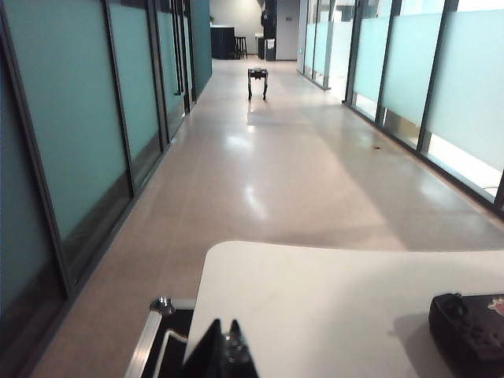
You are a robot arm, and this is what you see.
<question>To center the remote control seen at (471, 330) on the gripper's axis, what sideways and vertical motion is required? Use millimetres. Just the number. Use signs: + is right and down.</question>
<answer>[241, 247]</answer>
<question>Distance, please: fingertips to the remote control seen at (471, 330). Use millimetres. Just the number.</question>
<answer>403</answer>
